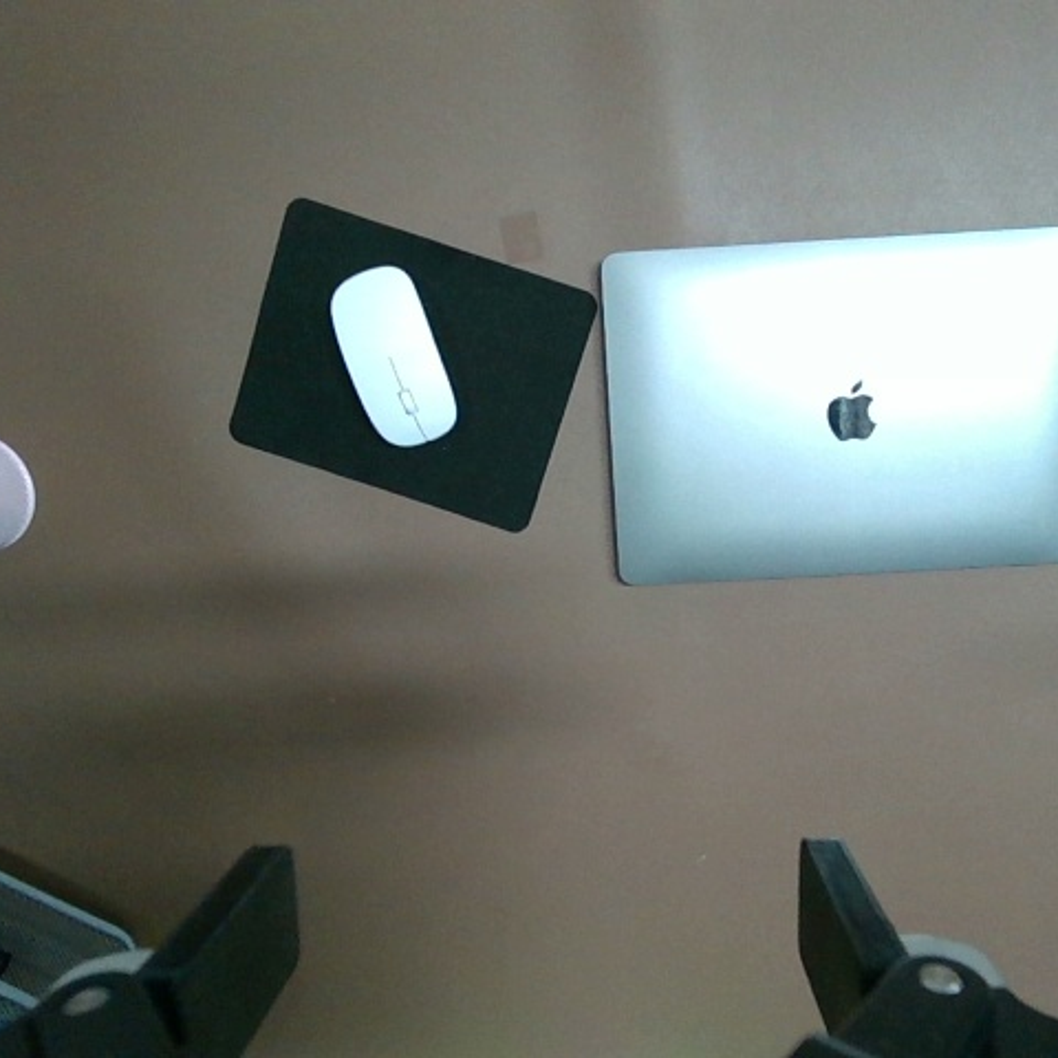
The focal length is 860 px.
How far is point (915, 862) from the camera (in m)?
0.594
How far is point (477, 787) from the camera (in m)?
0.593
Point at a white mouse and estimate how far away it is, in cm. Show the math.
Pixel: (375, 309)
Endpoints: (361, 274), (423, 441)
Apparent size = √((423 − 361)² + (441 − 274)²) = 178 px
Actual size ≈ 10.9 cm
Depth = focal length × actual size ÷ apparent size = 860 × 10.9 ÷ 178 = 52.7 cm
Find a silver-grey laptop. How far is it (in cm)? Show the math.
Pixel: (851, 406)
Endpoints: (844, 241), (863, 571)
Apparent size = √((863 − 844)² + (571 − 241)²) = 331 px
Actual size ≈ 20.9 cm
Depth = focal length × actual size ÷ apparent size = 860 × 20.9 ÷ 331 = 54.3 cm
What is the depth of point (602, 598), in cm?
57.0
